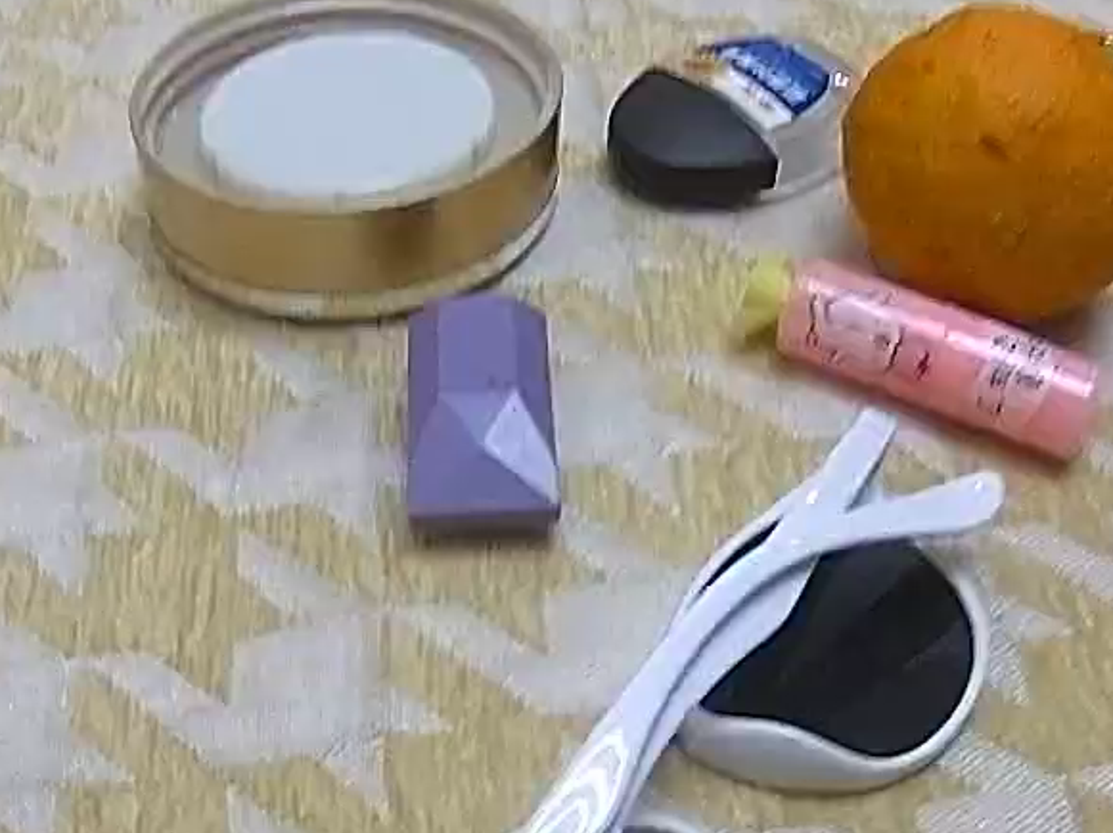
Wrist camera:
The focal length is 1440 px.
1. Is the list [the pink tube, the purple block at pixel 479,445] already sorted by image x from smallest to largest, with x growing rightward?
no
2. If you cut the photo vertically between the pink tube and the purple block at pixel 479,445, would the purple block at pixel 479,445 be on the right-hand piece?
no
